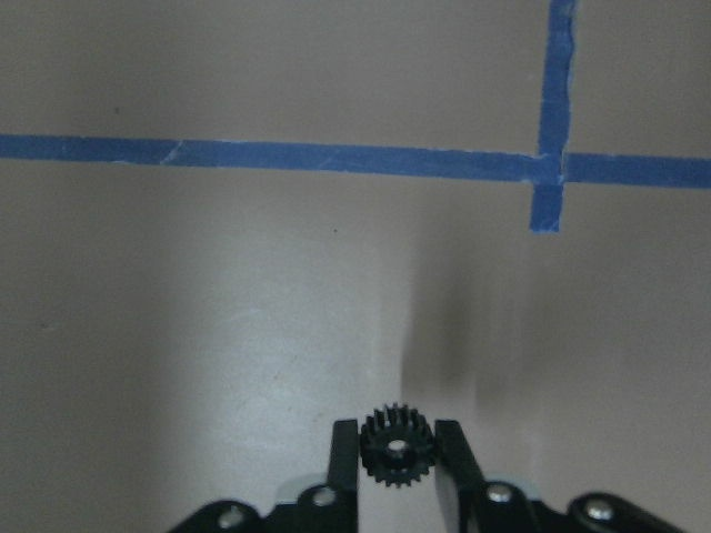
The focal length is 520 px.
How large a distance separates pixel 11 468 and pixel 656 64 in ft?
0.971

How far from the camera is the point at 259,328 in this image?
0.198 metres

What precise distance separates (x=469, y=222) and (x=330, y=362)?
7.2 cm

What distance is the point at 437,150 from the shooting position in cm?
18.3

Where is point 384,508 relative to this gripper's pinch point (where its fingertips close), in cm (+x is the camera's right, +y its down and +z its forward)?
(-0.2, 3.2, 3.2)

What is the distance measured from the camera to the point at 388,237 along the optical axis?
0.188 meters

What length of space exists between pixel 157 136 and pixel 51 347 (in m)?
0.099

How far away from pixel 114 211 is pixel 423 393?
0.459 feet

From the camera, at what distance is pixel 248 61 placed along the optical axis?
19.3 cm

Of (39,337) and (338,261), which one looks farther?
(39,337)

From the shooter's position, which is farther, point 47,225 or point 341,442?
point 47,225

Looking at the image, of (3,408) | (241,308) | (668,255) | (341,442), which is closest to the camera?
(341,442)

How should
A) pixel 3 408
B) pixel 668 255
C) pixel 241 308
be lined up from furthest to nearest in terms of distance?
pixel 3 408
pixel 241 308
pixel 668 255

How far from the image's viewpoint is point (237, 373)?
201 millimetres

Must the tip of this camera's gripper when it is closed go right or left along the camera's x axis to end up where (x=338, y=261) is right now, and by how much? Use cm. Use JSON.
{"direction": "left", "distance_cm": 1.9}

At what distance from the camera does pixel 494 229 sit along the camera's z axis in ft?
0.593

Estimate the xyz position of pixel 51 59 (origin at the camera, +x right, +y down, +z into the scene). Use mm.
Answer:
(-124, -84, 208)

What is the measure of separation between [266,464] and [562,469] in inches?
4.31

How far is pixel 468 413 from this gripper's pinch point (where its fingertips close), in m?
0.038

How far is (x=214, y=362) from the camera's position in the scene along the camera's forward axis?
20.2cm

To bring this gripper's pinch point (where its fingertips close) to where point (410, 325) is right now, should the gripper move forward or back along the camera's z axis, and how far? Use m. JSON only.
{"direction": "forward", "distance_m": 0.028}

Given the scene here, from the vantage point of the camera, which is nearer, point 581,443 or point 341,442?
point 341,442

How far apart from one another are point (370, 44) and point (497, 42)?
0.044 m

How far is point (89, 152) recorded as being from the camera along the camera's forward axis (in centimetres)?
20.7

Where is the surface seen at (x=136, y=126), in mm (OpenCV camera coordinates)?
(-87, -55, 203)

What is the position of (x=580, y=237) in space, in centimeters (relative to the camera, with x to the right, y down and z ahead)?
(7.6, -1.0, 17.6)

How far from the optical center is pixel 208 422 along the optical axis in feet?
0.669
